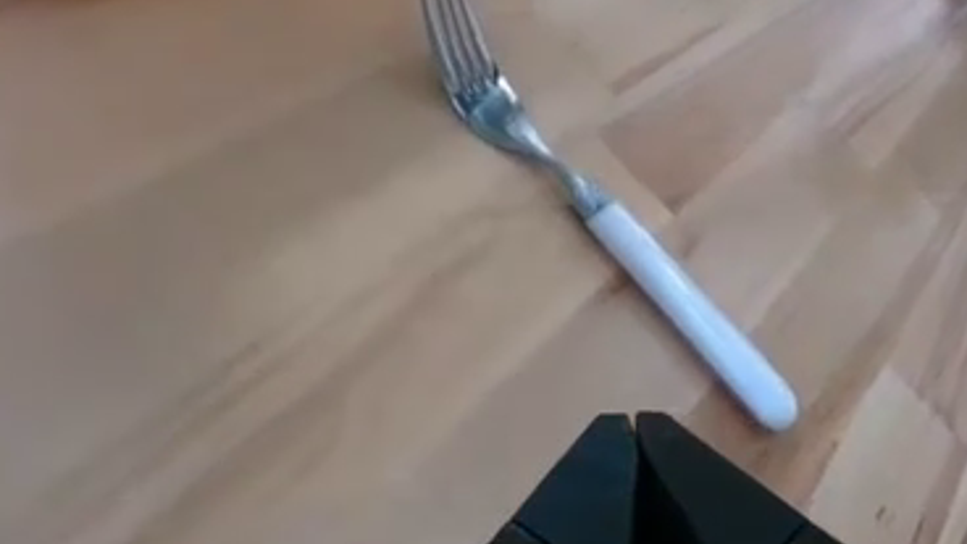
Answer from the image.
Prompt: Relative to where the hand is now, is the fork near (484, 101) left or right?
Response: Left.

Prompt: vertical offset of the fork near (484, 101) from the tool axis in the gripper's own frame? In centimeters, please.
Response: Up by 2.6 cm.

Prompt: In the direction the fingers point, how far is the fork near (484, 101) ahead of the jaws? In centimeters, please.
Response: 16.9 cm.

